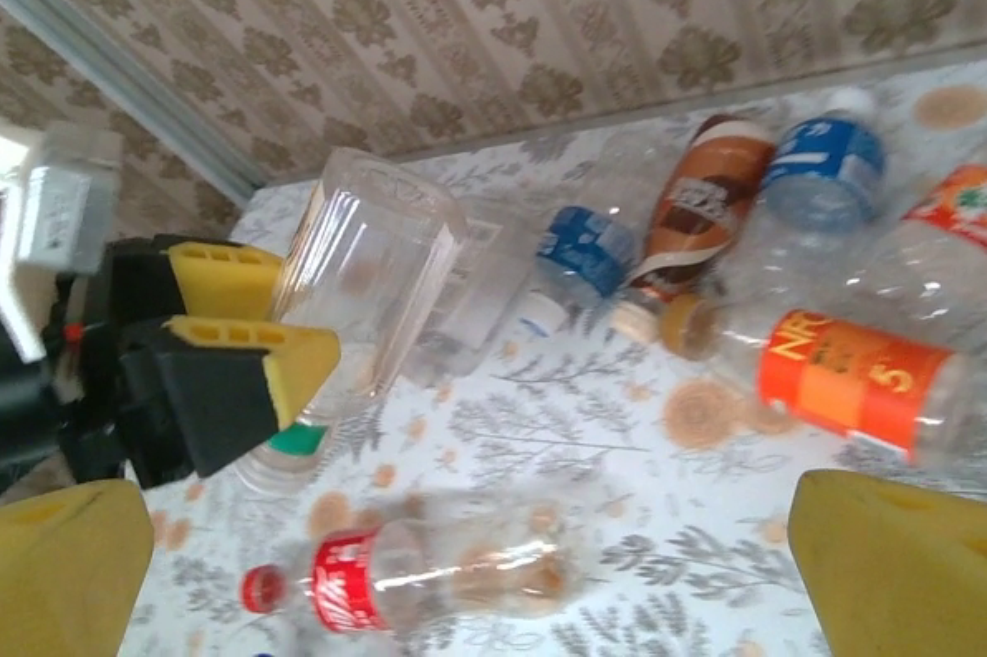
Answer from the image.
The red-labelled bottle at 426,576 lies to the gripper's left.
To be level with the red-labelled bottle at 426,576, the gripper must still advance 0.201 m.
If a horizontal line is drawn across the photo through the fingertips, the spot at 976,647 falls below it.
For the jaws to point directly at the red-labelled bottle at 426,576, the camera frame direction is down.
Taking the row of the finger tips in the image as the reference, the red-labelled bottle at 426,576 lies below it.
